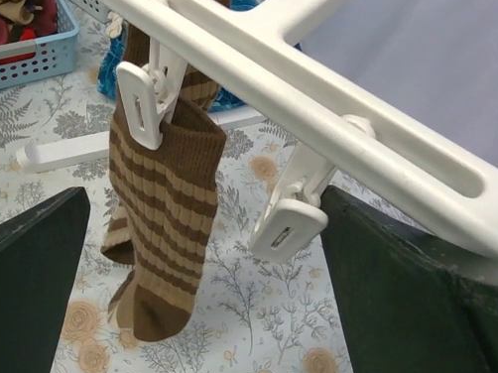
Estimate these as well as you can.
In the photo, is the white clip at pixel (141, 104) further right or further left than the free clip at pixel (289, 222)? left
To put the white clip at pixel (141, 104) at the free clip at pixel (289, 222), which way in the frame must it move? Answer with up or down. down
